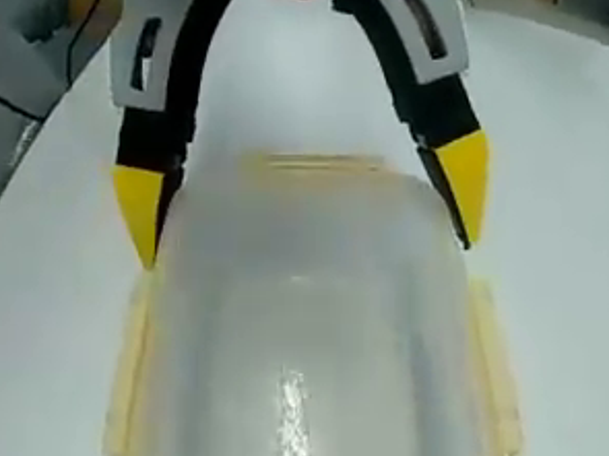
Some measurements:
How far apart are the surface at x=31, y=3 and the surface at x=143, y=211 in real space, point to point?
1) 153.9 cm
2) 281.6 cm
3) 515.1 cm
1)
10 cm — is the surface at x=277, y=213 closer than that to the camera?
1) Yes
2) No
2)
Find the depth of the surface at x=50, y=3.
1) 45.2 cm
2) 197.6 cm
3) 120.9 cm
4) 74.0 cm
3)
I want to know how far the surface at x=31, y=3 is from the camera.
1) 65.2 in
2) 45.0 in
2)
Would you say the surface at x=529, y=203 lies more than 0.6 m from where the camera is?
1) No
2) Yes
1)
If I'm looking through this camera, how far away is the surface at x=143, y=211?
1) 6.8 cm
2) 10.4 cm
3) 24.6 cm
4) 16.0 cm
4)
